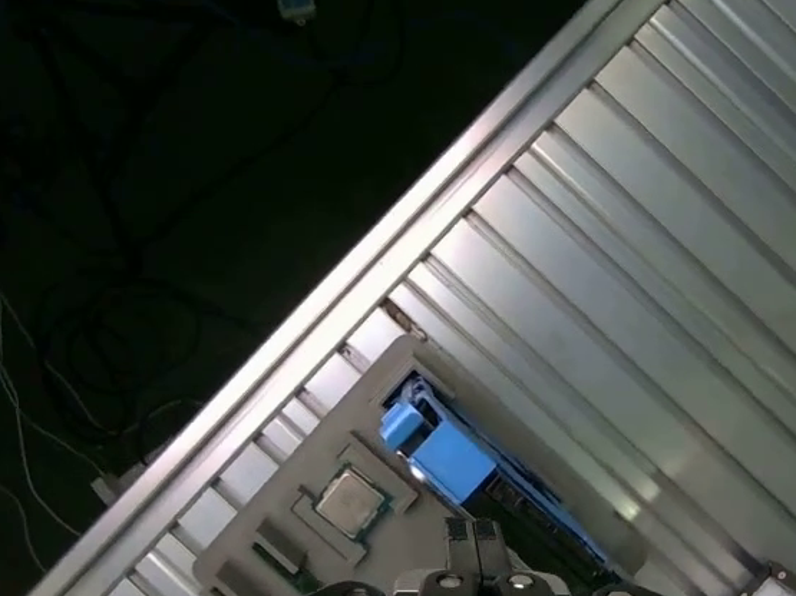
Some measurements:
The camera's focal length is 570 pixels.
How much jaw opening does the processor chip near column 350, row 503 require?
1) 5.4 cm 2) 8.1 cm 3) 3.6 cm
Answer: 3
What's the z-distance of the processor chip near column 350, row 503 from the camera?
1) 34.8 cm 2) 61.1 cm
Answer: 1
